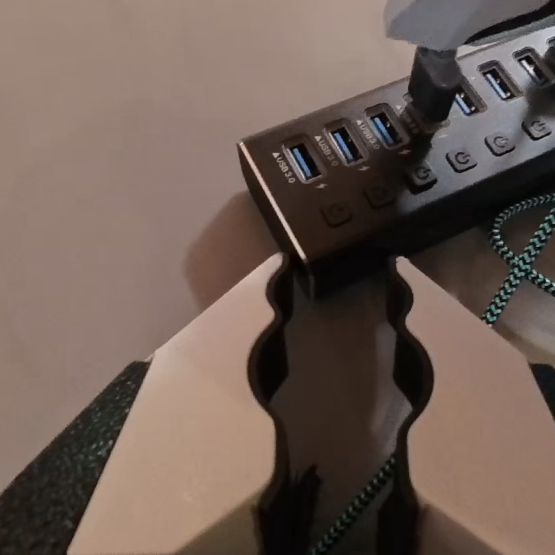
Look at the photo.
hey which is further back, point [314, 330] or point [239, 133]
When point [314, 330] and point [239, 133] are compared by camera distance, the farther is point [239, 133].
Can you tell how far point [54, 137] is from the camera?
The distance between the lens and point [54, 137] is 7.5 inches.
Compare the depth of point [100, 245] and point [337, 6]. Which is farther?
When point [100, 245] and point [337, 6] are compared by camera distance, the farther is point [337, 6].
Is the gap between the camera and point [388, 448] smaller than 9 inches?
yes
